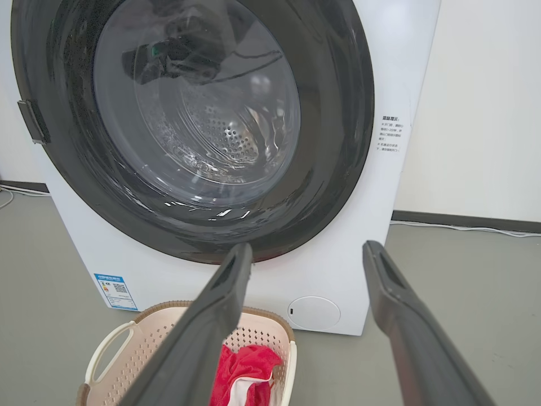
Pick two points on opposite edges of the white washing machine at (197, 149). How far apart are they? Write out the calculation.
Physical span: about 57.5 cm
Edges: (30, 134), (401, 168)
Apparent span = sqrt((401 - 30)^2 + (168 - 134)^2) = 373 px
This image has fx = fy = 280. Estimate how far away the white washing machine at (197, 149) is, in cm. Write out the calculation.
Depth = focal length * physical span / apparent span = 280 * 57.5 / 373 = 43.2 cm
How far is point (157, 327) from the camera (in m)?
0.53
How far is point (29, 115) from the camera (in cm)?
39.5
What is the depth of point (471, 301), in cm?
76.8
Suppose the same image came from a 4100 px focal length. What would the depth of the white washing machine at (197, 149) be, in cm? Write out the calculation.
Depth = focal length * physical span / apparent span = 4100 * 57.5 / 373 = 632.0 cm
